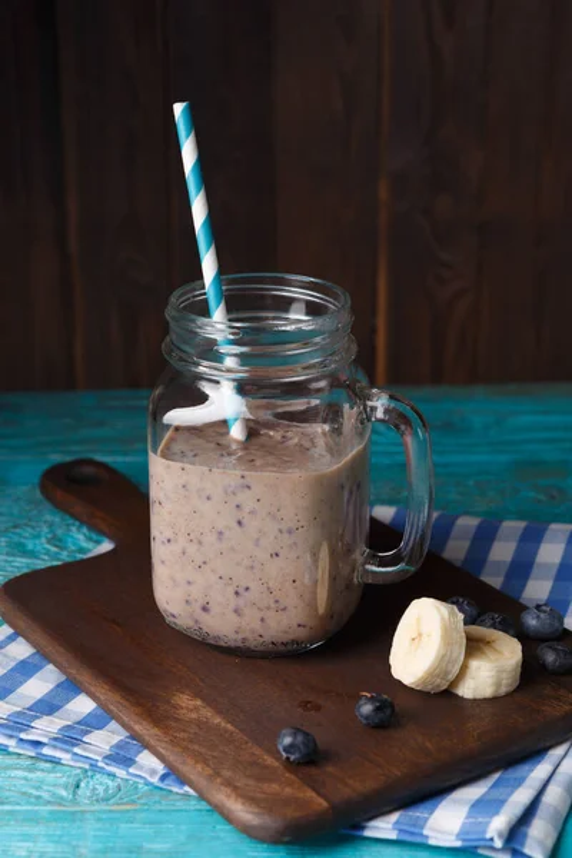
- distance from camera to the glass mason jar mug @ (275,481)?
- 0.764 m
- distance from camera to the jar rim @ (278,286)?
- 0.843 m
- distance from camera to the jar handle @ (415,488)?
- 0.815 m
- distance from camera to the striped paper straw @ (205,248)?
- 0.782 m
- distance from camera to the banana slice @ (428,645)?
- 0.752 m
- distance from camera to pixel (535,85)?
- 1.071 m
